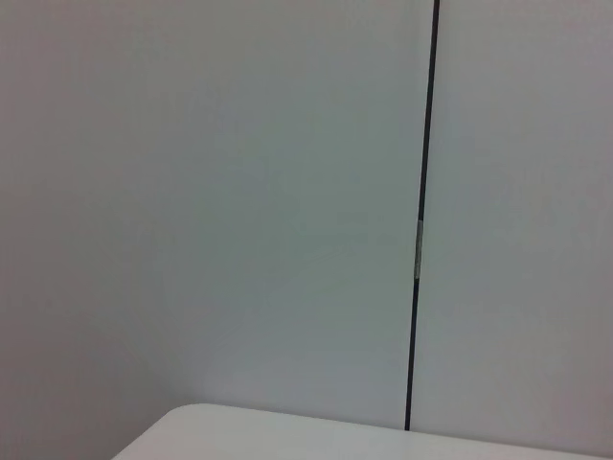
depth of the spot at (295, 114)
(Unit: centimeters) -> I'd say 46.7 centimeters.
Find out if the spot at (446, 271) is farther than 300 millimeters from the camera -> yes
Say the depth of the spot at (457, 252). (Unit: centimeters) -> Maybe 44.8 centimeters.
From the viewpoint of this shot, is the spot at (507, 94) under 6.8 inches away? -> no
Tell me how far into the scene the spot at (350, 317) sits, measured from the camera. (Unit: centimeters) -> Approximately 47.2 centimeters.
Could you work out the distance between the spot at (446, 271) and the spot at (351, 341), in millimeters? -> It's about 95 millimeters.
